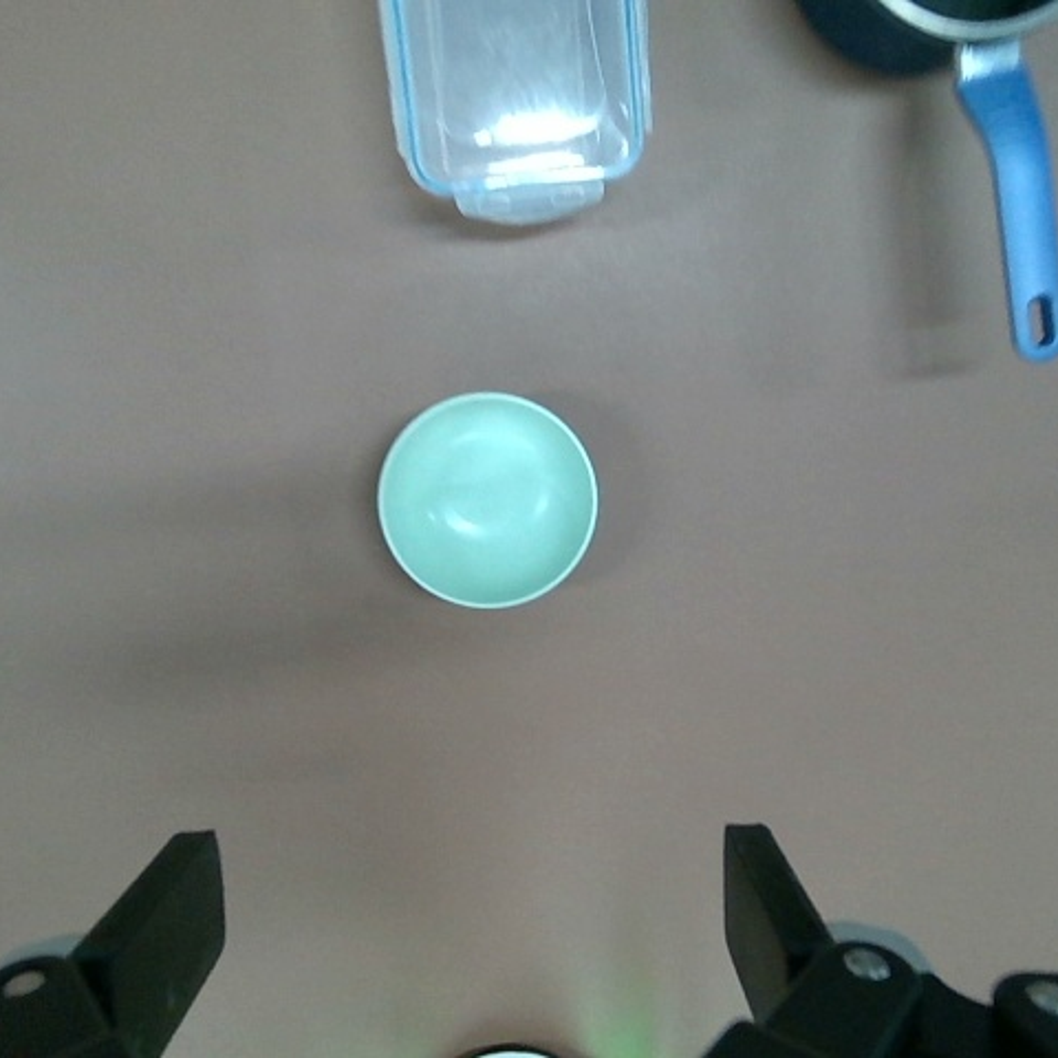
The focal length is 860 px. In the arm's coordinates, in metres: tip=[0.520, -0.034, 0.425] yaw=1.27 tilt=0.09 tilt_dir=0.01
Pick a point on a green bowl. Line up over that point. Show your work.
Green bowl: pixel (488, 486)
Going straight down, the gripper lands at: (490, 501)
Gap right in the picture ≈ -0.001 m
Gap up in the picture ≈ 0.010 m
Picture right, in the arm's axes = (cos(yaw), sin(yaw)) = (cos(1.27), sin(1.27)) = (0.296, 0.955)
Picture up, in the arm's axes = (-sin(yaw), cos(yaw)) = (-0.955, 0.296)
Move = gap right × picture right + gap up × picture up = -0.001 × (0.296, 0.955) + 0.010 × (-0.955, 0.296) = (-0.010, 0.002) m
Goal = tip + move = (0.520, -0.034) + (-0.010, 0.002) = (0.510, -0.032) m
Length of the move = √((-0.010)² + 0.002²) = 0.010 m
Lined up before the move (within 0.02 m)? 0.010 < 0.02, so yes
